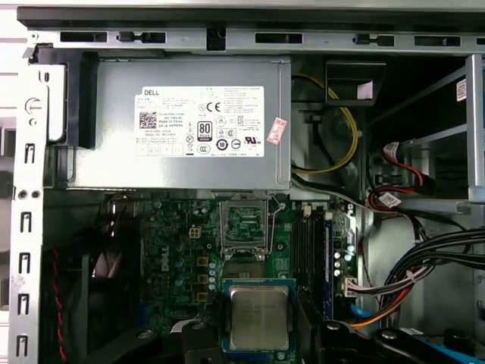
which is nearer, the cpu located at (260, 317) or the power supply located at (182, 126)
The cpu
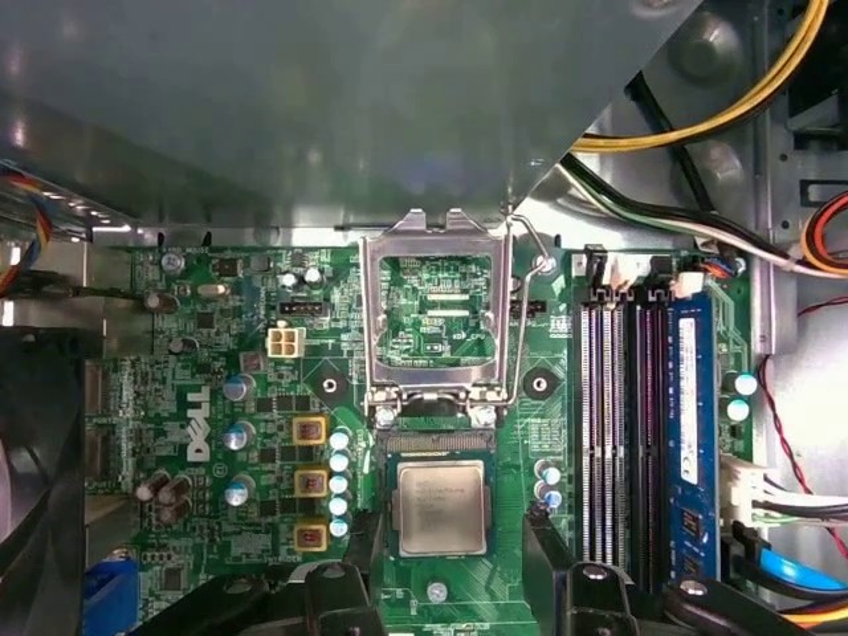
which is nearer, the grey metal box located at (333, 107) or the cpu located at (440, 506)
The grey metal box
